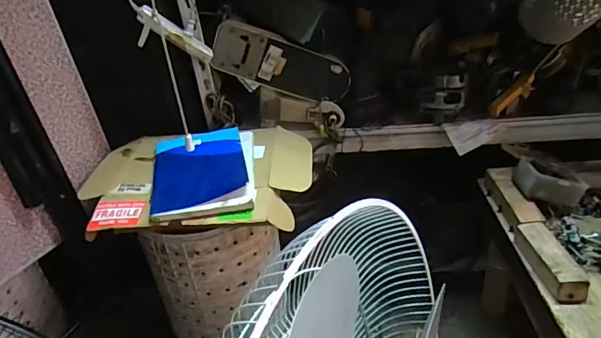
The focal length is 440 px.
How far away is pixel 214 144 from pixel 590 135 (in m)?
0.693

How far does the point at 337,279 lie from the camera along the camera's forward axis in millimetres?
302

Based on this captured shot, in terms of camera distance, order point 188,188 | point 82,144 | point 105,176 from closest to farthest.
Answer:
point 188,188 → point 105,176 → point 82,144

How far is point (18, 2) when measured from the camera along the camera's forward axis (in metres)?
0.692

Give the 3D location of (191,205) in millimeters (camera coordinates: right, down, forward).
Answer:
(-157, 53, 633)

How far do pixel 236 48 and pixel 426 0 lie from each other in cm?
39.8

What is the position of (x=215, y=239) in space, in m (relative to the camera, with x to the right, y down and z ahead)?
(-0.140, 0.116, 0.718)

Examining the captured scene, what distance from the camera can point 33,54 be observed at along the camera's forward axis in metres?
0.721

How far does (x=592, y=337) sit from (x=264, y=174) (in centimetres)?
48.3

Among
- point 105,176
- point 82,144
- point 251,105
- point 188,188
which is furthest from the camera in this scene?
point 251,105

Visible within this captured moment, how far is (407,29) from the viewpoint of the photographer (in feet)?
3.036

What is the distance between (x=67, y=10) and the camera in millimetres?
754

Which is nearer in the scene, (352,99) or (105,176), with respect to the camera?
(105,176)

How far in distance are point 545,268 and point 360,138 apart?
40.4cm

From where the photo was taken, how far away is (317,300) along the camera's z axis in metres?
0.274

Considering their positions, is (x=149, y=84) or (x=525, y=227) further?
(x=149, y=84)

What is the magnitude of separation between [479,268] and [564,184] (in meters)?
0.353

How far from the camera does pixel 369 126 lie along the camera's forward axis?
871 mm

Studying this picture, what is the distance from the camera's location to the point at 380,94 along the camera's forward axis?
91.5cm

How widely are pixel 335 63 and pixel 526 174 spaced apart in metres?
0.386

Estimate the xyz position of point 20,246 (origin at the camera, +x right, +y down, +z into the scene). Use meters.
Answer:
(-0.476, 0.132, 0.747)

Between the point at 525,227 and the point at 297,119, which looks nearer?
the point at 525,227

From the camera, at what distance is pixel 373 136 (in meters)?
0.880
